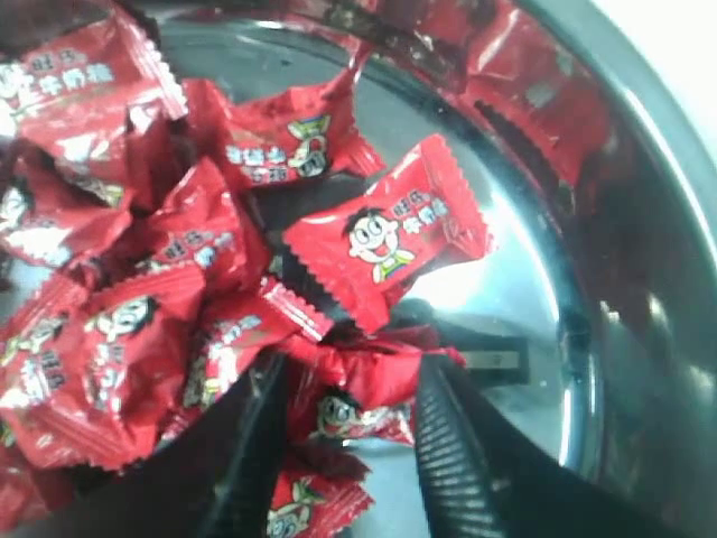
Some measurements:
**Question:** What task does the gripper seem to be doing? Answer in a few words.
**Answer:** Picking up wrapped candy

**Question:** At what distance from the camera does the bowl floor located at (527, 281) appear?
**Answer:** I'd estimate 13.8 cm.

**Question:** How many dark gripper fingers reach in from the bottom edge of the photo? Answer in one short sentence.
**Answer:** There are two dark gripper fingers.

**Question:** What's farther from the viewpoint: pixel (437, 261) or pixel (133, 395)?
**Answer:** I think pixel (437, 261).

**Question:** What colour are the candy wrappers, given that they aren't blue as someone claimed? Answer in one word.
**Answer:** Red

**Question:** Is pixel (203, 155) less than 30 cm out from the lens?
**Answer:** yes

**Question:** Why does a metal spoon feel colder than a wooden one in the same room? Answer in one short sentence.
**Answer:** Metal conducts heat away from your hand faster than wood does.

**Question:** Tell me the distance from the viewpoint to pixel (298, 428).
**Answer:** It's about 11.8 cm away.

